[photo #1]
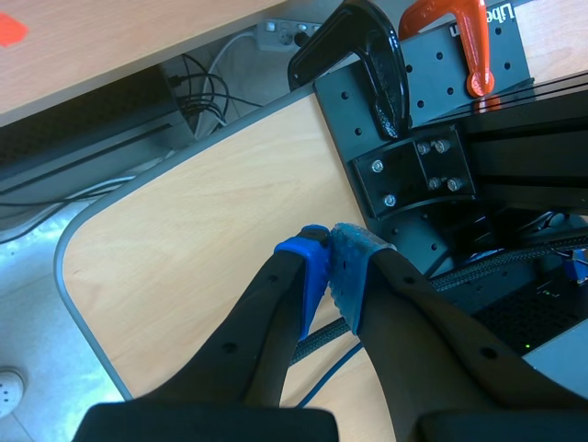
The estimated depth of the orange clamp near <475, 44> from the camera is 29.4 cm.
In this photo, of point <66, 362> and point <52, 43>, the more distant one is point <66, 362>.
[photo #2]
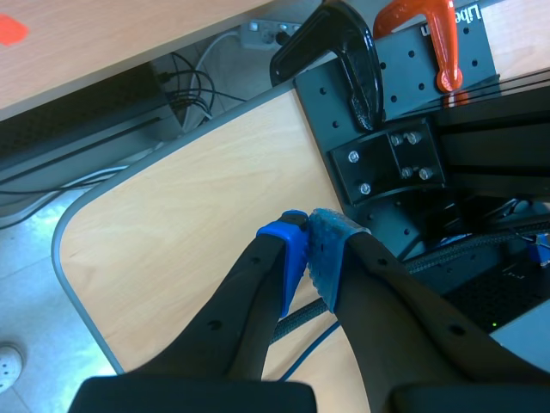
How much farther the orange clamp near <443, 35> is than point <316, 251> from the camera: 17.0 cm.
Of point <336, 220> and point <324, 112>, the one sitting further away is point <324, 112>.
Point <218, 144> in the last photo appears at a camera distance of 28.2 cm.
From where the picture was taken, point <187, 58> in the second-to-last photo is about 93.4 cm away.
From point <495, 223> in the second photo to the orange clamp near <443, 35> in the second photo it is 16.9 cm.
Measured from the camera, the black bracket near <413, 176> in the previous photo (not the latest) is 29.5 cm away.
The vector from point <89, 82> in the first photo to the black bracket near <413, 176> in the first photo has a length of 26.2 cm.
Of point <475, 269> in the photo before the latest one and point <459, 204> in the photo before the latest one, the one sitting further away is point <459, 204> in the photo before the latest one.
